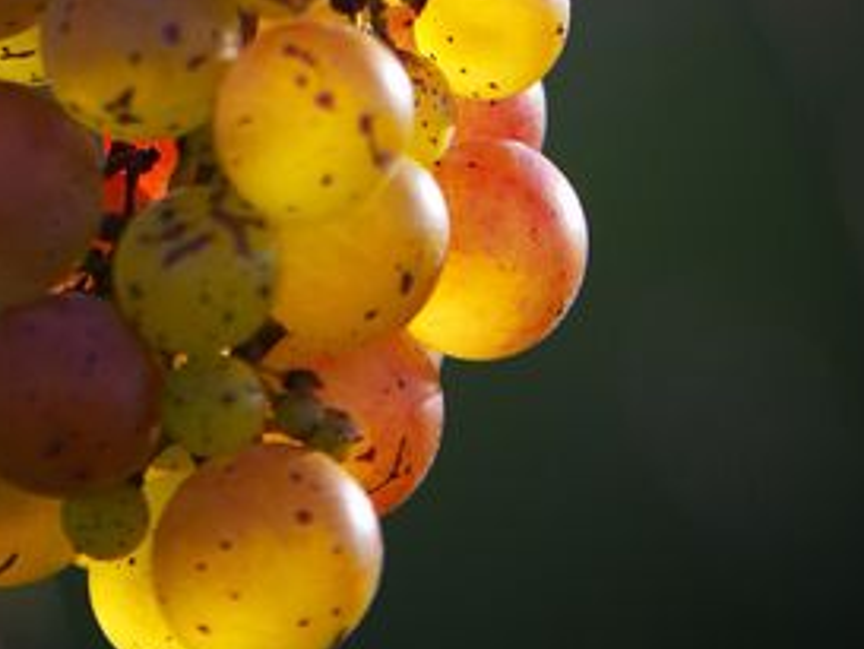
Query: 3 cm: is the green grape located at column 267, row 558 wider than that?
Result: No.
